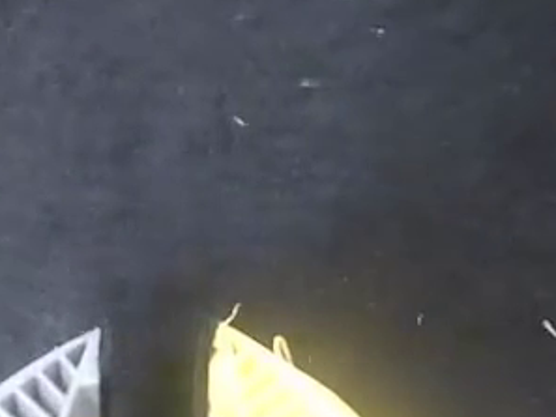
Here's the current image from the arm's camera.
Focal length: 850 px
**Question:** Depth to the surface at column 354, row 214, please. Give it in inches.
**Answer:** About 5.2 in

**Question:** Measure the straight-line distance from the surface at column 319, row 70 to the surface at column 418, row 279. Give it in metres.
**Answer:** About 0.036 m

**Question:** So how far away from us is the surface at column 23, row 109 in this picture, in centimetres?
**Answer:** About 13.1 cm

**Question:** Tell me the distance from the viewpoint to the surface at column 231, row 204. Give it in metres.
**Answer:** About 0.132 m

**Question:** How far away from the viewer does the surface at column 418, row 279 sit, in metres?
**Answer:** About 0.133 m

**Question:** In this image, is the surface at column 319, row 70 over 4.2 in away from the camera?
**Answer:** Yes

